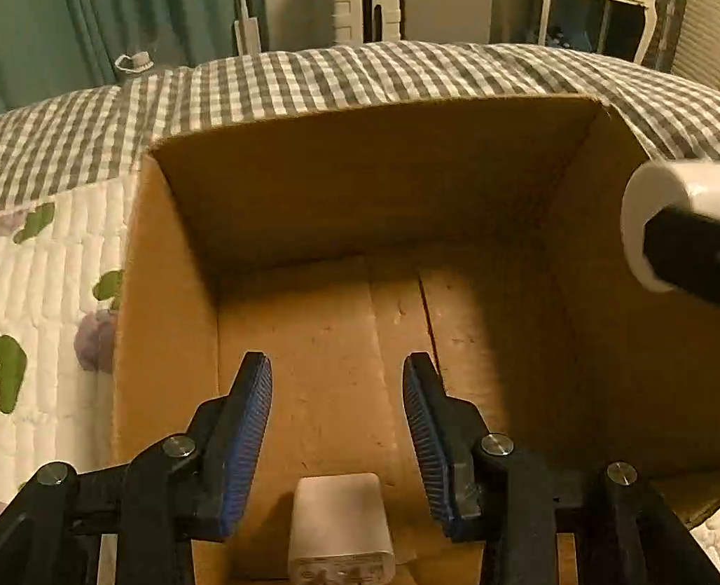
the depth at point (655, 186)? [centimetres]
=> About 9.0 cm
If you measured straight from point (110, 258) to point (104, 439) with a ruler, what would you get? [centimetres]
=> About 12.4 cm
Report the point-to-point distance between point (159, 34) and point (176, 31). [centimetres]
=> About 8.7 cm
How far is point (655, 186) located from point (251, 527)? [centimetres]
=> About 21.2 cm
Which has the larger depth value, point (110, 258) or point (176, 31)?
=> Point (176, 31)
